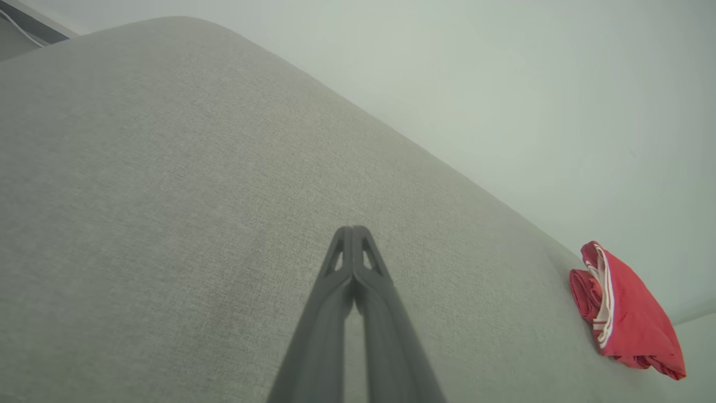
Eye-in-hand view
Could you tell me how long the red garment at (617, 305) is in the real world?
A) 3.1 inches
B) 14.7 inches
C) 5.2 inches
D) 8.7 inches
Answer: D
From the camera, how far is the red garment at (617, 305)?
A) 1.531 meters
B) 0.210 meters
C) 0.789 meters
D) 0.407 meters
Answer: D
